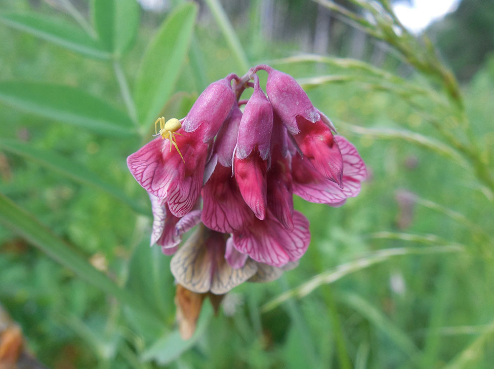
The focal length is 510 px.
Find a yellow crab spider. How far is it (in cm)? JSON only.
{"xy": [169, 131], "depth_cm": 8.7}
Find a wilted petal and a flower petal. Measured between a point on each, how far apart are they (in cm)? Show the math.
Wilted petal: pixel (207, 264), depth ≈ 10.4 cm
Flower petal: pixel (274, 240), depth ≈ 9.8 cm
Offset across the image ≈ 1.4 cm
Depth offset = 10.4 - 9.8 = 0.6 cm
Total distance = sqrt(offset across the image^2 + depth offset^2) = sqrt(1.4^2 + 0.6^2) = 1.5 cm
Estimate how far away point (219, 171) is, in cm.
9.5
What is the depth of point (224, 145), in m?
0.10
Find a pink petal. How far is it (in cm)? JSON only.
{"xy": [171, 170], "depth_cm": 8.8}
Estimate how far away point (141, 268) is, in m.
0.14
